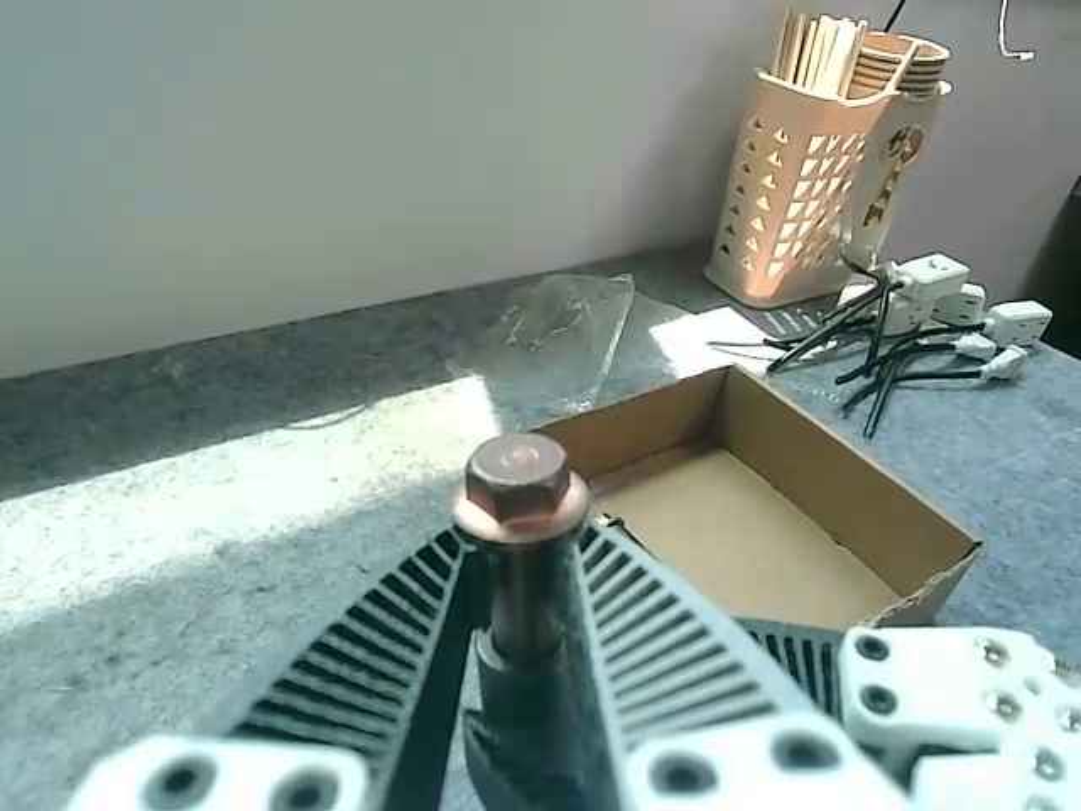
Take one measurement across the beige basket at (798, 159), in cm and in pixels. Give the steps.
Physical span ≈ 15.4 cm
Opposite edges: (766, 306), (823, 96)
Span in the image = √((823 − 766)² + (306 − 96)²) = 218 px
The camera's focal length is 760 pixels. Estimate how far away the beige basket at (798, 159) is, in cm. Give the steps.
Depth = focal length × physical span ÷ span in the image = 760 × 15.4 ÷ 218 = 53.7 cm
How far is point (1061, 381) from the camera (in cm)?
54.9
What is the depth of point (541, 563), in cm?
10.9
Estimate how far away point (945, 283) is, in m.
0.562
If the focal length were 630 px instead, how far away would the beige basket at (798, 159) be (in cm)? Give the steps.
Depth = focal length × physical span ÷ span in the image = 630 × 15.4 ÷ 218 = 44.5 cm
